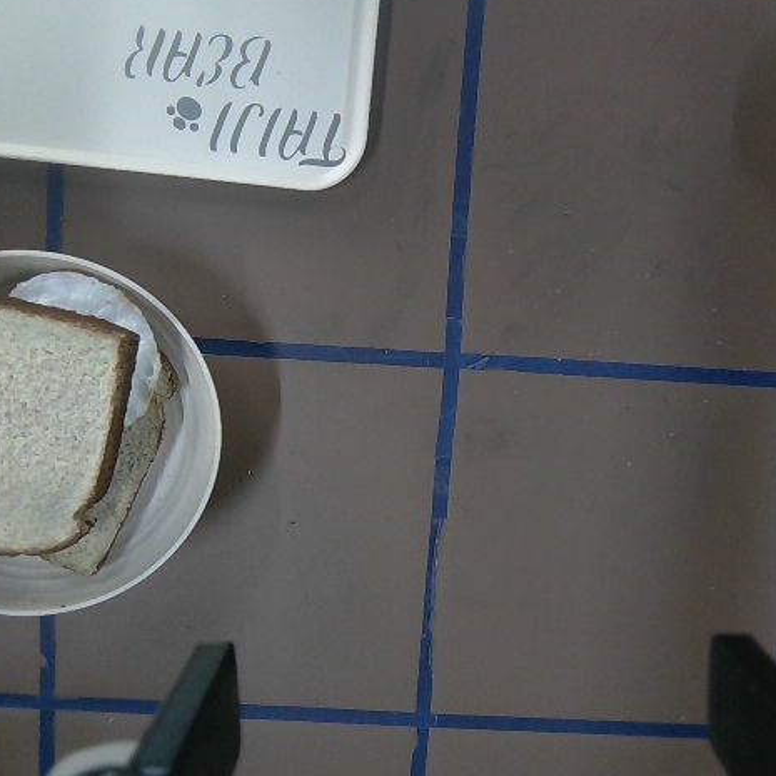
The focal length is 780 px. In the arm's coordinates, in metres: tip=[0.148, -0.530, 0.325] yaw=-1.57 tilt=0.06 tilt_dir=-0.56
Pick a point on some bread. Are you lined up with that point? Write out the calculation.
Bread: at (24, 382)
Spot straight below the gripper: (415, 437)
Offset right in the image ≈ -0.216 m
Offset up in the image ≈ 0.043 m
Image right, in the arm's axes = (cos(yaw), sin(yaw)) = (cos(-1.57), sin(-1.57)) = (0.001, -1.000)
Image up, in the arm's axes = (-sin(yaw), cos(yaw)) = (1.000, 0.001)
Move = offset right · image right + offset up · image up = -0.216 · (0.001, -1.000) + 0.043 · (1.000, 0.001) = (0.043, 0.216) m
Target = tip + move = (0.148, -0.530) + (0.043, 0.216) = (0.191, -0.314) m
Distance to move = √(0.043² + 0.216²) = 0.220 m
Lined up (within 0.02 m)? 0.220 ≥ 0.02, so no
